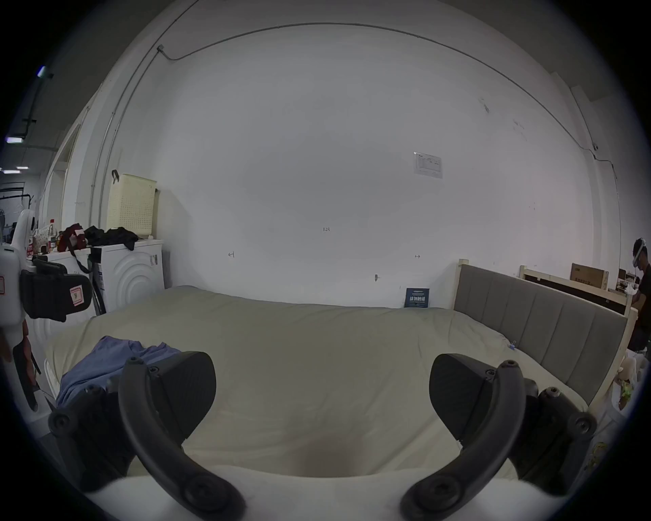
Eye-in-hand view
Taking depth into account, the spot at pixel [281, 158] and the spot at pixel [414, 401] are 137.8 centimeters apart.
The distance of the spot at pixel [253, 188] from the spot at pixel [444, 271] is about 140.6 centimeters.
In camera coordinates, the spot at pixel [444, 271] has a depth of 117.4 centimeters.
